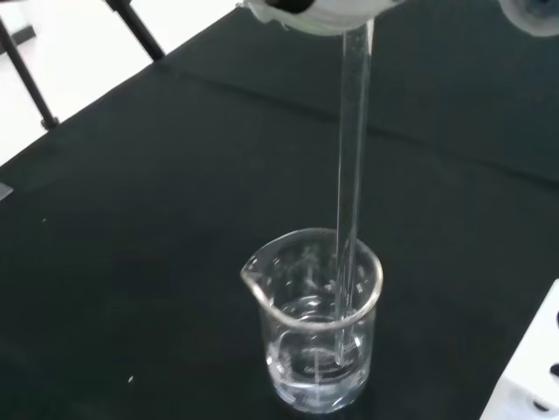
The segment joining the surface at (412, 30) and the surface at (75, 407) has a length of 555 millimeters.
The distance from the camera to the surface at (421, 269) exceeds that to the surface at (75, 407) by 61 millimeters.
From the camera's viewpoint, the farther of the surface at (412, 30) and the surface at (181, 19) is the surface at (181, 19).
Measured point to point, the surface at (218, 185) and the surface at (421, 269) are 191 millimeters apart.
Along the optical axis, the surface at (298, 74) is offset behind the surface at (6, 264) by 178 millimeters.
The distance between the lens and the surface at (218, 185) is 477 millimeters.
distance from the surface at (298, 74) to the surface at (6, 264) is roughly 355 millimeters
